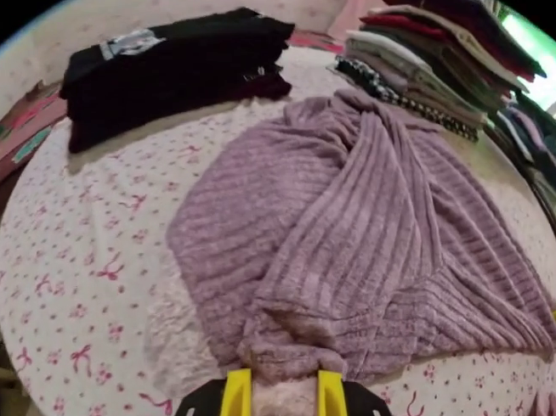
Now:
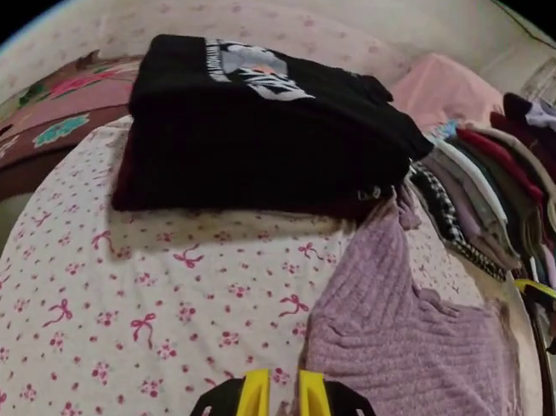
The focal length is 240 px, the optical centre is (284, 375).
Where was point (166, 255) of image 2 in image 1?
[105, 160]
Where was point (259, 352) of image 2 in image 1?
[160, 180]
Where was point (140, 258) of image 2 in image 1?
[89, 168]
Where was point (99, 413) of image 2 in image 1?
[57, 249]
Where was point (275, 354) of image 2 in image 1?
[172, 177]
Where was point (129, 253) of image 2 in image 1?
[83, 169]
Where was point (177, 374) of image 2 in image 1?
[104, 209]
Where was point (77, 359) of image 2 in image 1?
[49, 229]
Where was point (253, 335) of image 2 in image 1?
[157, 173]
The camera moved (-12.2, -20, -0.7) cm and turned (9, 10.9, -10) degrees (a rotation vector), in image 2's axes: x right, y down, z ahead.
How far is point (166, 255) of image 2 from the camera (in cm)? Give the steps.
Match in image 1: (105, 160)
Lens distortion: too large to triangulate
Depth by eye ≈ 20.2 cm
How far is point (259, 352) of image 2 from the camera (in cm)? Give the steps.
Match in image 1: (160, 180)
Lens distortion: too large to triangulate
Depth by eye ≈ 21.6 cm
